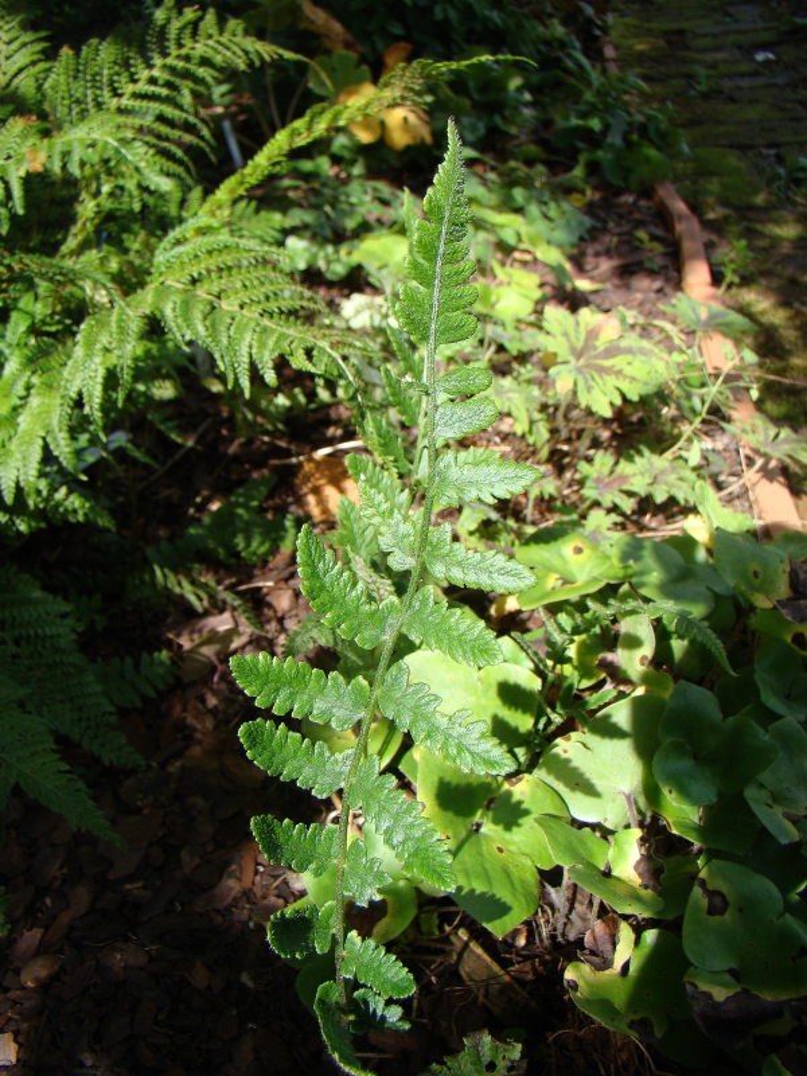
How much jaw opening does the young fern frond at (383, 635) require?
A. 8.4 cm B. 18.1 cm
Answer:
A.
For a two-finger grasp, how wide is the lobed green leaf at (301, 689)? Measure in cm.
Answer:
1.7 cm
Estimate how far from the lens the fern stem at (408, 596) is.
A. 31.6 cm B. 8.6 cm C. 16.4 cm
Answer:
A.
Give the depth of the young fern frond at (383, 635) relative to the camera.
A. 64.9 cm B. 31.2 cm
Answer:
B.
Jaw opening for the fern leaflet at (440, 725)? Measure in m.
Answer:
0.015 m
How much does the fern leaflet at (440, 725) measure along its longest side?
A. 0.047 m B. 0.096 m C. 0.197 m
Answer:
A.
